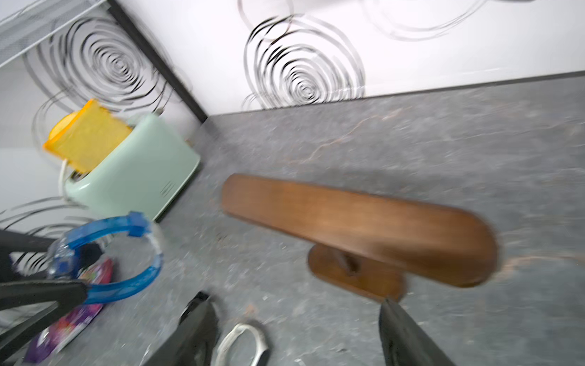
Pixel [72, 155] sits 438 mm from the camera.
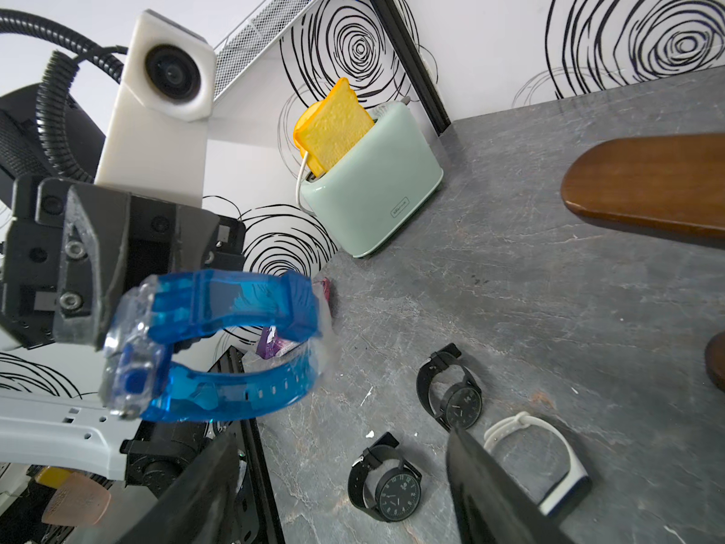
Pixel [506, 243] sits 399 mm from the camera.
